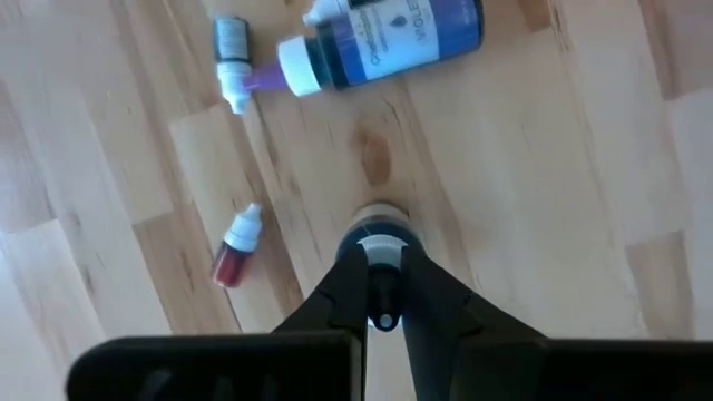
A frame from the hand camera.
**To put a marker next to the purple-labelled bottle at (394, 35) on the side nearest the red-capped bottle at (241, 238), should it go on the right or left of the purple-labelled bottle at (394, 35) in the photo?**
left

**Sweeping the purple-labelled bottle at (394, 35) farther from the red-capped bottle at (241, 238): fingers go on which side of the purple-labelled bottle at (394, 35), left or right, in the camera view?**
left

